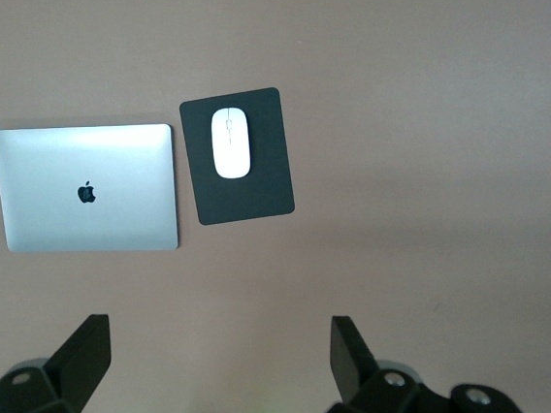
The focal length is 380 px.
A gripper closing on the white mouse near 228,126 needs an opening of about 5.9 cm.
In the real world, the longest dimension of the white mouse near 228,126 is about 11.1 cm.
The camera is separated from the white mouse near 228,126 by 59.6 cm.
